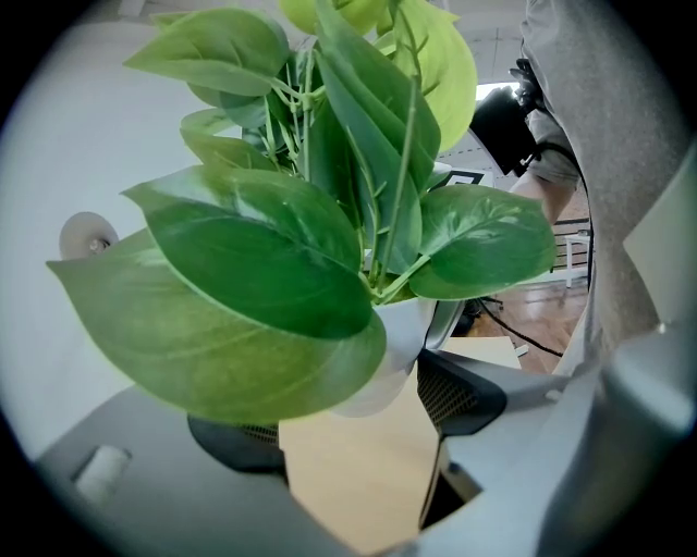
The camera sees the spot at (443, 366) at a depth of 62 mm.
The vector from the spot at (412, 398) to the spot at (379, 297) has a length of 305 mm.
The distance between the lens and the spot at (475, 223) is 62 mm.
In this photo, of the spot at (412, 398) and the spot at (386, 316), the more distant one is the spot at (412, 398).
